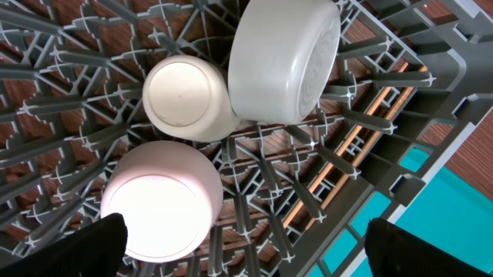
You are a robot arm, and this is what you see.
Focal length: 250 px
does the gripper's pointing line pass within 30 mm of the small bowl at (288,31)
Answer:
no
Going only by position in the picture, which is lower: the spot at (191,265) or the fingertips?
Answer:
the spot at (191,265)
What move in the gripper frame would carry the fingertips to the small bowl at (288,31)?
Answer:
right: 27 mm; up: 63 mm; forward: 103 mm
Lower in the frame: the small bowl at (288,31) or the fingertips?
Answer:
the fingertips
